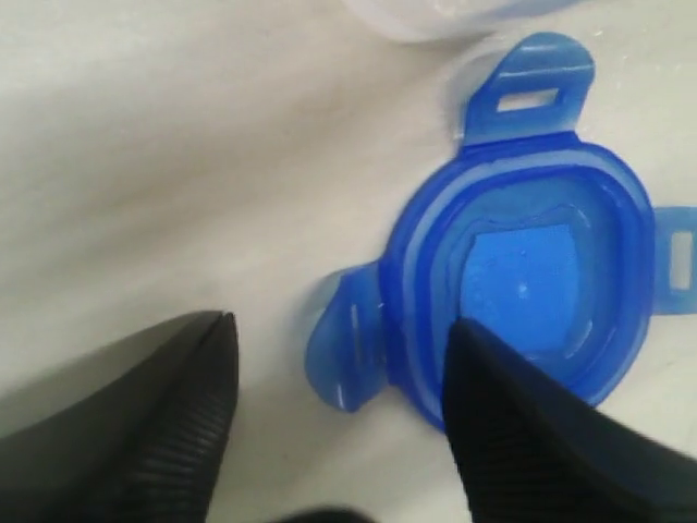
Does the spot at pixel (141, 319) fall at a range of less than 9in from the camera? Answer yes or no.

Yes.

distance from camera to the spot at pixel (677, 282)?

6.5in.

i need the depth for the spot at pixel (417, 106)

5.1in.

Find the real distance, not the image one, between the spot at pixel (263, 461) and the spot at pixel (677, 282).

5.2in.

